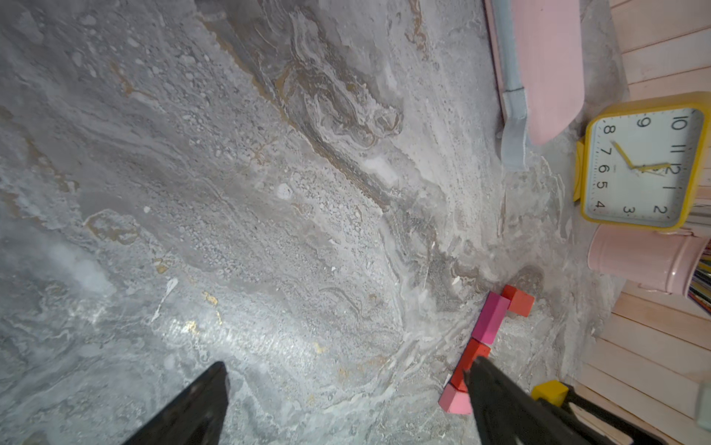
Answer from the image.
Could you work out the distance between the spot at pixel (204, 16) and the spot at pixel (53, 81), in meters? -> 0.073m
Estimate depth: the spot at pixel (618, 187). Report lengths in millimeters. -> 335mm
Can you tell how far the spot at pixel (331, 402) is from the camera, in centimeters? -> 23.2cm
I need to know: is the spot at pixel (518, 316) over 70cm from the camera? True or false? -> False
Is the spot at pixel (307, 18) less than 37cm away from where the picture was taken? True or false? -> True
